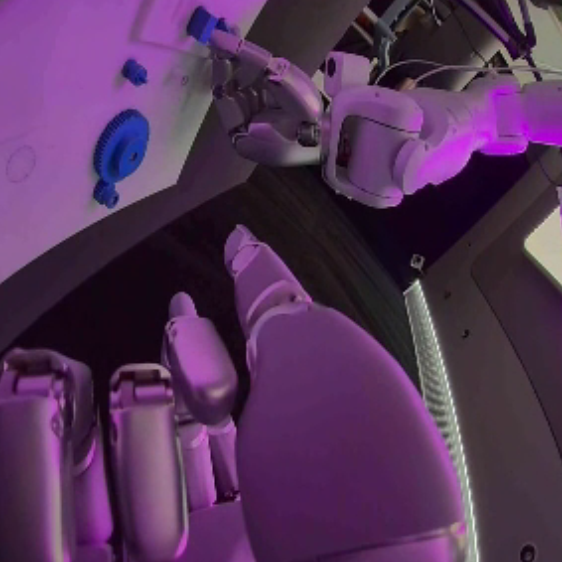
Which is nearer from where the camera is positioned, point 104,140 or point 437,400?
point 104,140

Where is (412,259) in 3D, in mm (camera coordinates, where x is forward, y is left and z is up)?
(2858, -1470, 235)

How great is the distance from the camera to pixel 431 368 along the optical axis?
215.3cm

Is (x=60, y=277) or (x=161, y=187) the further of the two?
(x=161, y=187)

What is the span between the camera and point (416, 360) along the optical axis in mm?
2318

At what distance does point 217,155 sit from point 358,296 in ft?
5.092

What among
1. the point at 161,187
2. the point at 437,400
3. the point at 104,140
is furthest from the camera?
the point at 437,400

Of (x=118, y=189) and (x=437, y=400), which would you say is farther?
(x=437, y=400)

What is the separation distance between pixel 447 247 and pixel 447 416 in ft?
5.122

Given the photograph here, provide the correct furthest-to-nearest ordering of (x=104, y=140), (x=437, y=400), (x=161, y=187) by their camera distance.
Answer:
(x=437, y=400), (x=161, y=187), (x=104, y=140)

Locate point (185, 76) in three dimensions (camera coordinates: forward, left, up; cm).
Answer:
(25.1, 9.6, 17.9)

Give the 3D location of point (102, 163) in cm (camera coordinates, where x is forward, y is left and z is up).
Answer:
(20.1, 15.4, 9.0)

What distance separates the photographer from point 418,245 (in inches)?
108.87

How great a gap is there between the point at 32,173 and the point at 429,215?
9.981ft

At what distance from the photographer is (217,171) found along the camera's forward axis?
0.564 meters

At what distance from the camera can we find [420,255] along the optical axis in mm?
2818

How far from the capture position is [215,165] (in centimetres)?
53.2

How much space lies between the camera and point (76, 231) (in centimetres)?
22.9

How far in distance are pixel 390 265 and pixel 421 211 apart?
60.0 cm

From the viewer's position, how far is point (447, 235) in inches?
103.68

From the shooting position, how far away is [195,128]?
350 mm

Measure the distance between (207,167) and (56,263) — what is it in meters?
0.327

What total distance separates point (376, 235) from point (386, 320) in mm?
951
